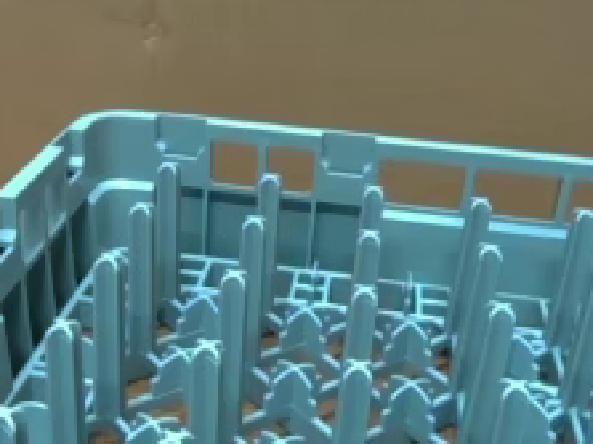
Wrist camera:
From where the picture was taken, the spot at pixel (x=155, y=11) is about 581 mm away.
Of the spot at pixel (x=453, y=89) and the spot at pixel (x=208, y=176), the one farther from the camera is the spot at pixel (x=453, y=89).
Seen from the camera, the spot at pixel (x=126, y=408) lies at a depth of 385 mm.
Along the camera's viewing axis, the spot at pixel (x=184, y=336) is 426 mm out.
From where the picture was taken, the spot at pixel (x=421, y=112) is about 593 mm away.
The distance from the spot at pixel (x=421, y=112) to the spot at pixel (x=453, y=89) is 26 mm.
